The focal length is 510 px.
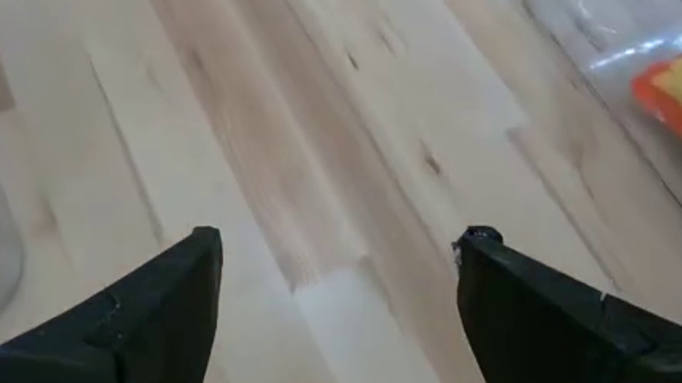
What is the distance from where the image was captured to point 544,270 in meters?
0.09

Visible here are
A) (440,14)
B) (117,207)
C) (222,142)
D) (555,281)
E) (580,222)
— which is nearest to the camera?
(555,281)

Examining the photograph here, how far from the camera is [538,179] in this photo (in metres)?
0.30

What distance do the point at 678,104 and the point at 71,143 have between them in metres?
0.34

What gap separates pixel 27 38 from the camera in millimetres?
263

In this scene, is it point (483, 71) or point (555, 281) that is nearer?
point (555, 281)

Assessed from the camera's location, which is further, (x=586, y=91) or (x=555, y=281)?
(x=586, y=91)

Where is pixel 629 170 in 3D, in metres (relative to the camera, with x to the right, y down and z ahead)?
(0.167, -0.013, 0.315)

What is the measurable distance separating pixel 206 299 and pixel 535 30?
0.32m

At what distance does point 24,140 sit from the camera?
24.3 centimetres

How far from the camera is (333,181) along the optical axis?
27.2 centimetres

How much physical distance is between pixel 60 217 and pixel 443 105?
216 mm

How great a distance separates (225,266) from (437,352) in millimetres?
109

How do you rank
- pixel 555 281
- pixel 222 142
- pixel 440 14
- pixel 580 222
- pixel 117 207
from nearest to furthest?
pixel 555 281
pixel 117 207
pixel 222 142
pixel 580 222
pixel 440 14

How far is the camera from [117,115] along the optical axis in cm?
25.9

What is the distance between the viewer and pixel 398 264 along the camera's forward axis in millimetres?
263

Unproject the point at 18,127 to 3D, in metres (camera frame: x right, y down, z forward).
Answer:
(-0.165, -0.032, 0.245)

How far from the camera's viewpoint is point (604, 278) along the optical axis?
28.5 cm

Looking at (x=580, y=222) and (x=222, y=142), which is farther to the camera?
(x=580, y=222)

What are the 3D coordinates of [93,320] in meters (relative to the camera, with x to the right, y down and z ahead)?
(-0.032, 0.017, 0.063)

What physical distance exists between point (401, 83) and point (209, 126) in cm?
11.5

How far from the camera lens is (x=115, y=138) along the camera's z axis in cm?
25.4

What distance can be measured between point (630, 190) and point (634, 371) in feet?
0.92
